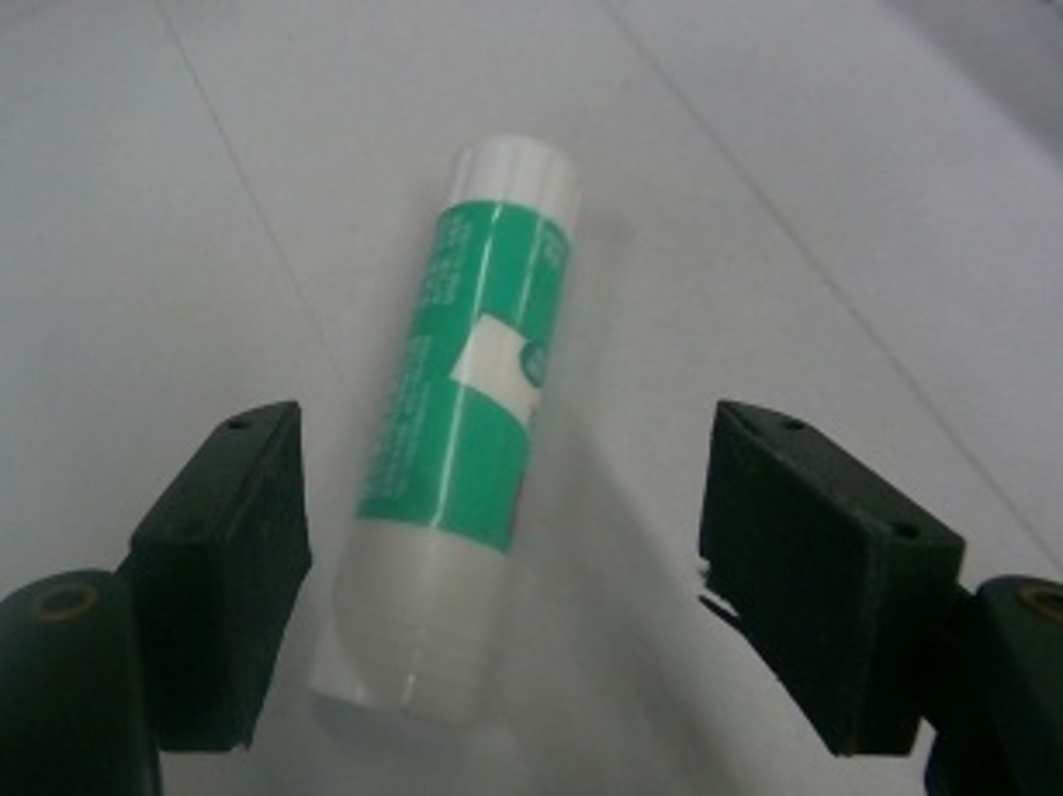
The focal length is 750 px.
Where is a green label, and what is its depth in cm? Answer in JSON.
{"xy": [448, 465], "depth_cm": 10.6}
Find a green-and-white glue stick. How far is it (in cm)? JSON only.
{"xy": [406, 648], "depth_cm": 9.9}
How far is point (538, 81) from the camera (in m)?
0.162
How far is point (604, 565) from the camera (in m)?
0.127
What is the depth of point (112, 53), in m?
0.171
